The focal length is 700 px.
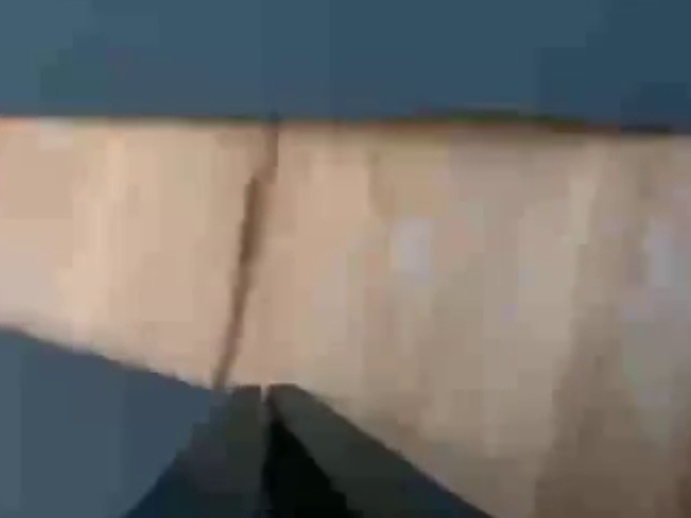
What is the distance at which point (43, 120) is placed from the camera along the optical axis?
0.127 meters

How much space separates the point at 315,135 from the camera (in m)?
0.107

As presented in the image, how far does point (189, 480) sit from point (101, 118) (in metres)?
0.077

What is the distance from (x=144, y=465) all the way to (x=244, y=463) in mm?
38

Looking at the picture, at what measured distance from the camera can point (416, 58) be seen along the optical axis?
4.04 inches

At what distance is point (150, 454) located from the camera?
105mm

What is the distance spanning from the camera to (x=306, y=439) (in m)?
0.085

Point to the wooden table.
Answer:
(467, 275)

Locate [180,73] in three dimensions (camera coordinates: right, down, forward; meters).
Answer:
(-0.028, -0.032, 0.117)

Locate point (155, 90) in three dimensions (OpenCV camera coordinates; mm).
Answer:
(-33, -29, 118)

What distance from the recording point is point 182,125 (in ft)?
0.380

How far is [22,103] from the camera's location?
12.9 centimetres

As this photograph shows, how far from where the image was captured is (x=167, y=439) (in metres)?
0.105
